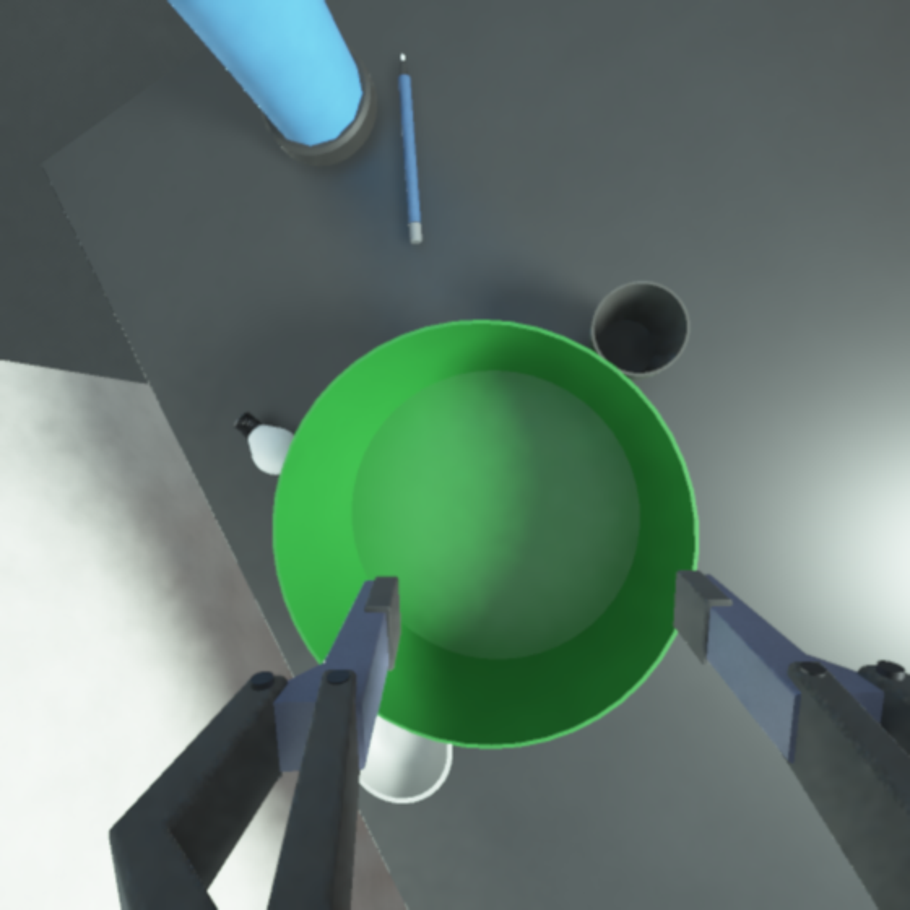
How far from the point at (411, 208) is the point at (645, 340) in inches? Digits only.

8.0

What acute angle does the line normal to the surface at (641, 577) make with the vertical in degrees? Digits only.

76

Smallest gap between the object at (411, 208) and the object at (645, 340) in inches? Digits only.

5.9

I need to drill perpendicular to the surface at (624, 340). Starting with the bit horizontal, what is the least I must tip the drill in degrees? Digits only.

90

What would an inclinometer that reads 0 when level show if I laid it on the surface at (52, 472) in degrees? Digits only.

90

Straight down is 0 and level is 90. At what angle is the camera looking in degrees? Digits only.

9

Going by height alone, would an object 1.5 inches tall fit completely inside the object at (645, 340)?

Yes.

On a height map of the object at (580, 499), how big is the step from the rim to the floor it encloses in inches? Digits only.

3.9

